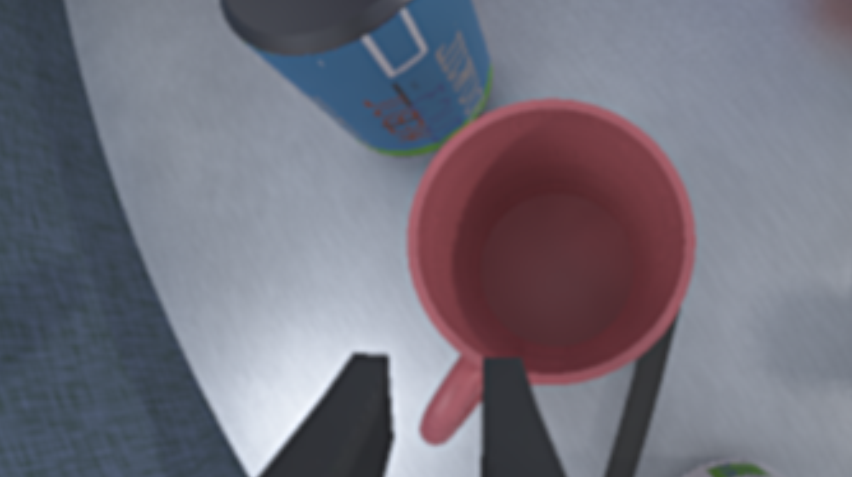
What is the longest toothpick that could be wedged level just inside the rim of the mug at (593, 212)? 6.9 centimeters
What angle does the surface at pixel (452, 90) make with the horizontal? 90°
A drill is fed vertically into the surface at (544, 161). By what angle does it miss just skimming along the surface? 3°
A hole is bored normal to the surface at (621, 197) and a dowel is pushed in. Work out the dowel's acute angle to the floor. 3°
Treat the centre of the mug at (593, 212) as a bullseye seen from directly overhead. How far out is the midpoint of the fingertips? 4.4 centimeters
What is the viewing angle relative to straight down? 17°
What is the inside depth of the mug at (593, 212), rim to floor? 8.7 centimeters
